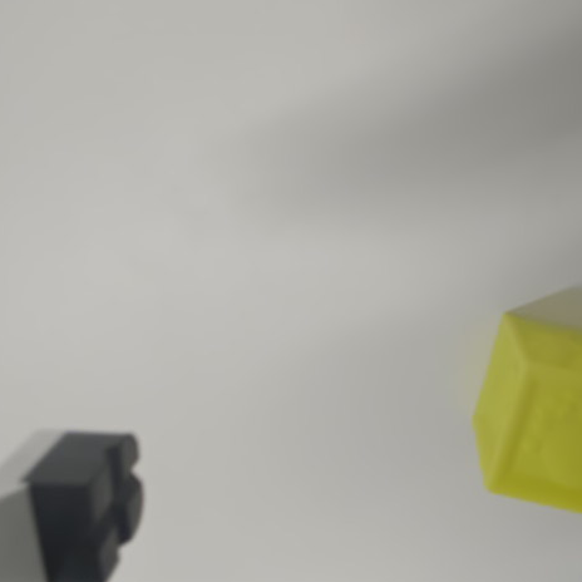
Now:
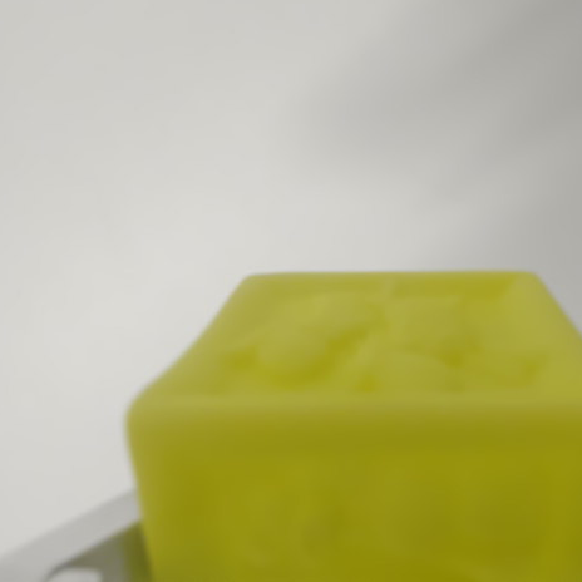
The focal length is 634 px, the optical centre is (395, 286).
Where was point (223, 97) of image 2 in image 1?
[364, 211]
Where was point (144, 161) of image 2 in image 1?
[240, 265]
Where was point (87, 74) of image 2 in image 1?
[194, 144]
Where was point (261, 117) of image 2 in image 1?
[404, 245]
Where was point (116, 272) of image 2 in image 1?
[164, 389]
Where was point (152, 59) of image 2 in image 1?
[285, 146]
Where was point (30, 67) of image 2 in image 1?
[120, 118]
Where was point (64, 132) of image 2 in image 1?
[144, 208]
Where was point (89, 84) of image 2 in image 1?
[194, 157]
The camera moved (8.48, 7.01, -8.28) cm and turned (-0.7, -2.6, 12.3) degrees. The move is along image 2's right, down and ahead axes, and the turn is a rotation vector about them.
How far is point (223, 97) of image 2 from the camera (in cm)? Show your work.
Same point in image 1: (364, 211)
Lens distortion: small
Without the rotation = (364, 211) rotated by (0.7, 2.6, -12.3) degrees = (376, 209)
Parallax in x = 376 - 223 = 153 px
Pixels from centre = 376 - 395 = -19 px
Depth = (focal length * move right - pixels from centre * move ahead) / parallax = (634 * 8.48 - (-19) * (-8.28)) / 153 = (5376.32 - 157.32) / 153 = 5219 / 153 = 34.1 cm
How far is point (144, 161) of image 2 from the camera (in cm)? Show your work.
Same point in image 1: (240, 265)
Lens distortion: small
Without the rotation = (240, 265) rotated by (0.7, 2.6, -12.3) degrees = (268, 288)
Parallax in y = 288 - 161 = 127 px
Pixels from centre = 288 - 286 = 2 px
Depth = (focal length * move down - pixels from centre * move ahead) / parallax = (634 * 7.01 - 2 * (-8.28)) / 127 = (4444.34 - (-16.56)) / 127 = 4460.9 / 127 = 35.1 cm
